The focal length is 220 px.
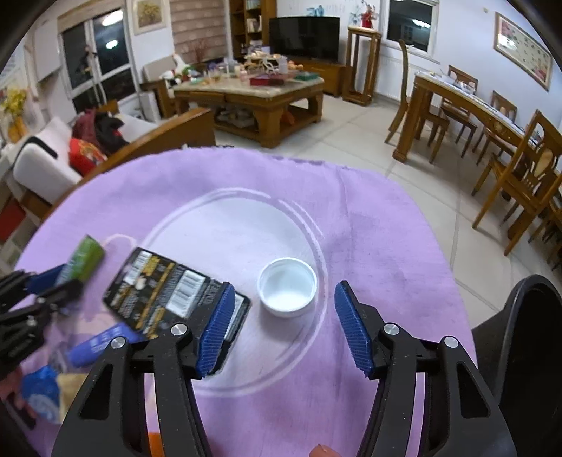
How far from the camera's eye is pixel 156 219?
6.84 inches

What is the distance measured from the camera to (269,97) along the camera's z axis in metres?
1.234

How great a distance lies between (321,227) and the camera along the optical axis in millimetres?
158

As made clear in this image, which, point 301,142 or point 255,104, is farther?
point 301,142

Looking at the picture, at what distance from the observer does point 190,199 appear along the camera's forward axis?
0.605ft

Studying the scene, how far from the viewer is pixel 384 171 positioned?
1.440 meters

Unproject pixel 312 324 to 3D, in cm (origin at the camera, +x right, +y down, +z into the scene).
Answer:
(1.8, 5.2, 12.0)

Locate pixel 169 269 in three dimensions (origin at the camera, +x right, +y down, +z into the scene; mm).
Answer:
(-77, 24, 134)

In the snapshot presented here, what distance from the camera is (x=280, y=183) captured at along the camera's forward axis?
185mm

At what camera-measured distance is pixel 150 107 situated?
2.097 metres

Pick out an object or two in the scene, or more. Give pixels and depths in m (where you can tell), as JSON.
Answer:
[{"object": "clear round plate", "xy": [309, 217]}, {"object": "black bin", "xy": [527, 334]}, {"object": "white bottle cap", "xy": [286, 281], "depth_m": 0.136}]

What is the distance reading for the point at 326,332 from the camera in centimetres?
11.6

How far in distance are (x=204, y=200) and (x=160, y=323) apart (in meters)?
0.111

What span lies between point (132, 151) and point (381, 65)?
3.185 meters

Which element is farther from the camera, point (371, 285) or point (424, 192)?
point (424, 192)

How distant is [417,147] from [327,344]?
227.7 cm

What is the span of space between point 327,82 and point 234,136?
1.762 m

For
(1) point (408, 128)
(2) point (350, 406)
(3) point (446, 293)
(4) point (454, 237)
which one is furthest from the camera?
(1) point (408, 128)
